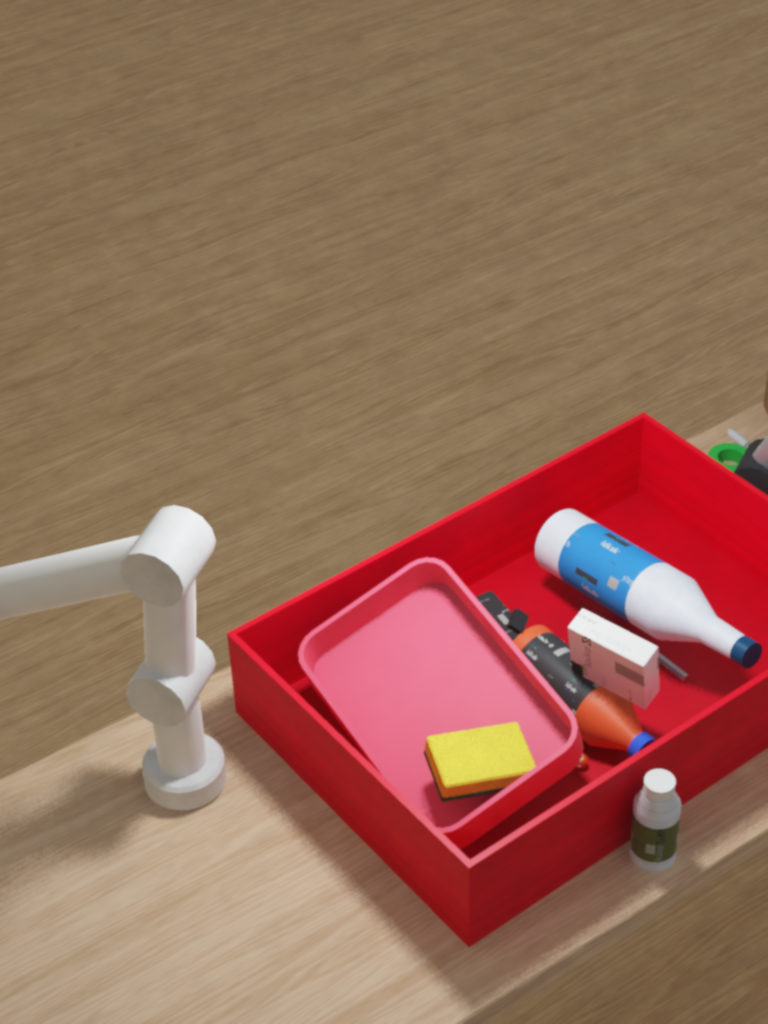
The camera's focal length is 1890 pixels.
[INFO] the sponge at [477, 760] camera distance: 1.89 metres
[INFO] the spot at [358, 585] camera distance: 2.07 metres
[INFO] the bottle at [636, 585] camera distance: 2.03 metres
